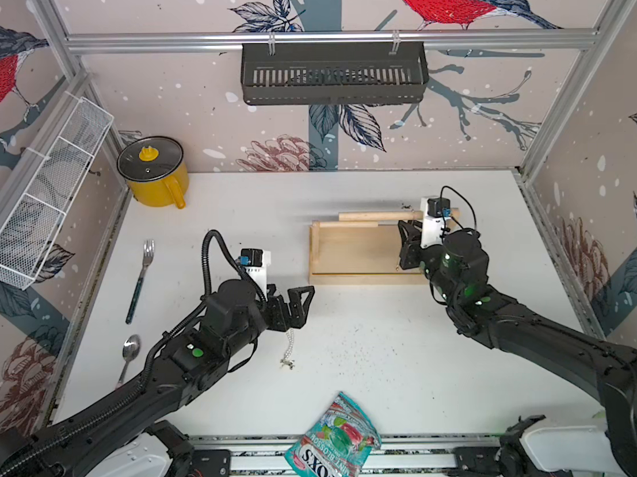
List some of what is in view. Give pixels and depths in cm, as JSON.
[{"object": "green Foxs candy bag", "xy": [331, 457], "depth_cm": 72.7}, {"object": "aluminium base rail", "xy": [259, 468], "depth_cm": 76.6}, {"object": "teal handled fork", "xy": [149, 248], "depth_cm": 105.5}, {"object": "white wire mesh shelf", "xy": [19, 249], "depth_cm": 80.1}, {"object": "black hanging metal basket", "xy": [297, 73], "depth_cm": 107.7}, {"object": "yellow pot with lid", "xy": [155, 170], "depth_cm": 108.1}]
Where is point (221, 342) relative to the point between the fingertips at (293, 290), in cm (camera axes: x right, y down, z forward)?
-9.9, 3.6, -20.1
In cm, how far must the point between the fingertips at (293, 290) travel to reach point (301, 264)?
22.7
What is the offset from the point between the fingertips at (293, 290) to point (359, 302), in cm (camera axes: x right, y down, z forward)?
15.1, 6.1, 16.8
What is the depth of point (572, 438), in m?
0.545
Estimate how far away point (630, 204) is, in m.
0.832
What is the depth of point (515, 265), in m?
1.035
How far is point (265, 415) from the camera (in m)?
0.818
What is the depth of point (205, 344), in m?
0.631
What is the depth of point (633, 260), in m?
0.844
